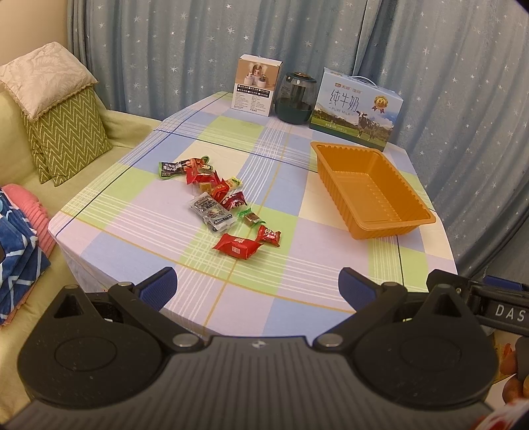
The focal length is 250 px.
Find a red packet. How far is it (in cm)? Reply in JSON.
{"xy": [235, 247], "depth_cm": 35.3}
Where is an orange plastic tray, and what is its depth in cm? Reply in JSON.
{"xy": [377, 203], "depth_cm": 53.3}
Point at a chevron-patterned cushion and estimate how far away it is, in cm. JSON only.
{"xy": [70, 135], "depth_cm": 83.8}
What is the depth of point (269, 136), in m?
0.675
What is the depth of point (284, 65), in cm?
88.4
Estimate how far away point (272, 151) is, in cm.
62.2
